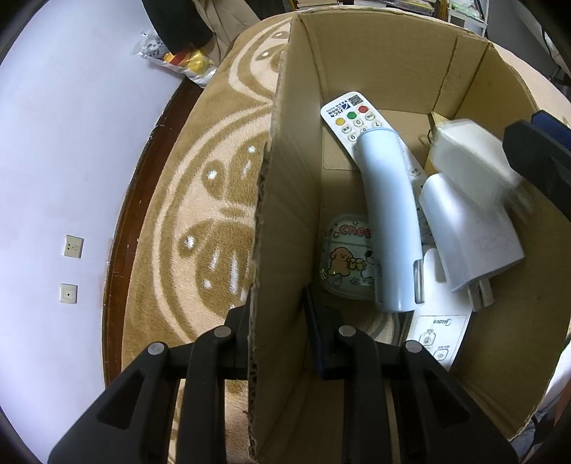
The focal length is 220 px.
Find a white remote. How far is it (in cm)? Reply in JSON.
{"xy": [349, 115], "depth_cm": 15.4}
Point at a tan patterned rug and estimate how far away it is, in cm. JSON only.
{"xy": [193, 265], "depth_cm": 21.3}
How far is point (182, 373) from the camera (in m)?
0.06
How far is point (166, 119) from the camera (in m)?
0.88
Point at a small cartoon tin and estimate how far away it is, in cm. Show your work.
Pixel: (348, 266)
Edge pixels: (346, 297), (350, 214)
Apparent size = √((350 - 346)² + (297 - 214)²) = 83 px
Real size ≈ 5.5 cm
Distance from the camera = focal length × real size / apparent size = 220 × 5.5 / 83 = 14.6 cm
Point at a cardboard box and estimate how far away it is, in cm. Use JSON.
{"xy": [413, 65], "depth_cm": 10.7}
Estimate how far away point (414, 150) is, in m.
0.15
